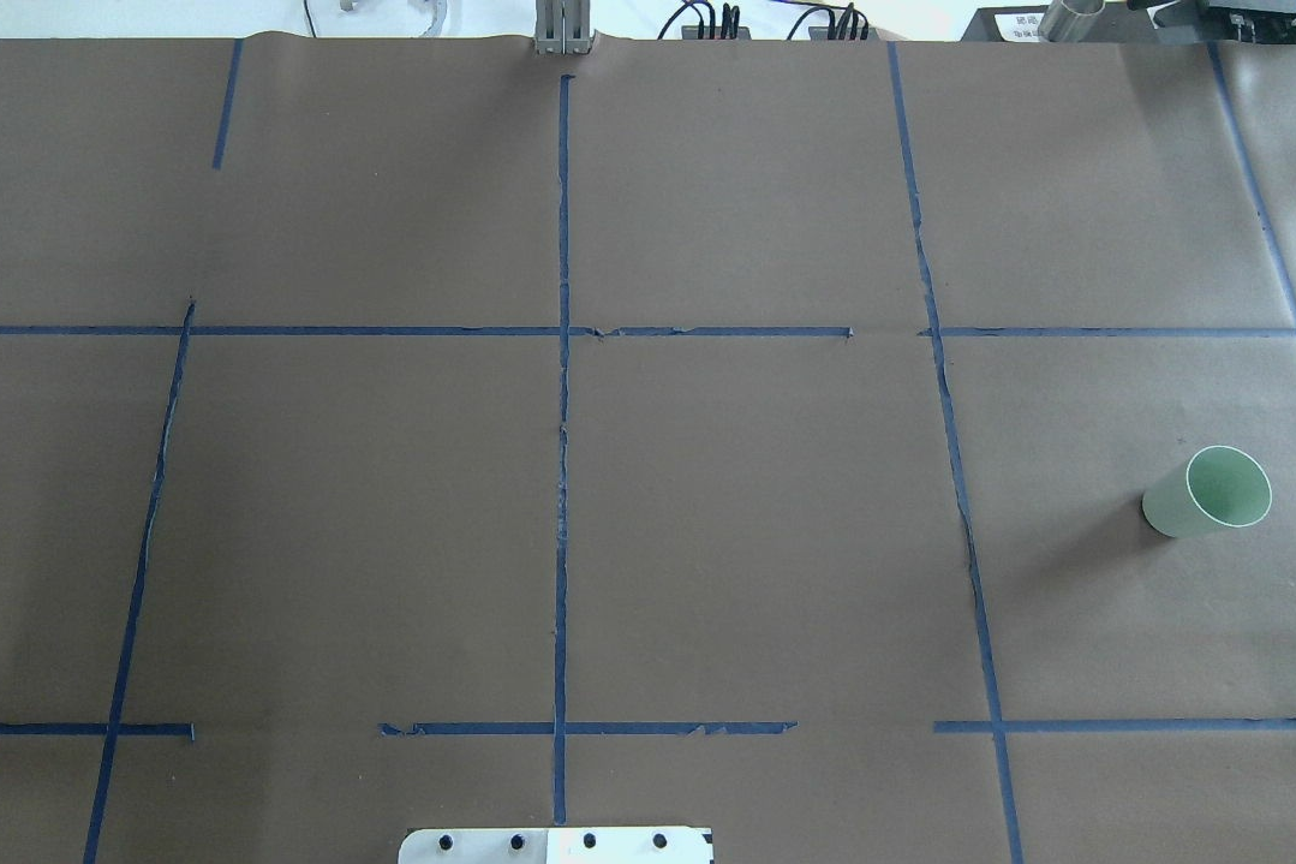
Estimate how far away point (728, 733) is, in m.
0.757
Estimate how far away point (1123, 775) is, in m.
0.747
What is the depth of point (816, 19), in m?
1.158
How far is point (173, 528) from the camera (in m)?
0.818
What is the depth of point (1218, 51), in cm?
103.4
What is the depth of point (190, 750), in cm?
74.3
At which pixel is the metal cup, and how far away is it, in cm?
(1065, 21), 107.6 cm
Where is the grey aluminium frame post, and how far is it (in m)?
(561, 27), 0.994 m
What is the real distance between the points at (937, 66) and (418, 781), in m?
0.994
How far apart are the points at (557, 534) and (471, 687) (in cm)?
16.3
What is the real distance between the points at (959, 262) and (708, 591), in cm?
47.2
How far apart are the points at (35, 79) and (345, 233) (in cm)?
45.4
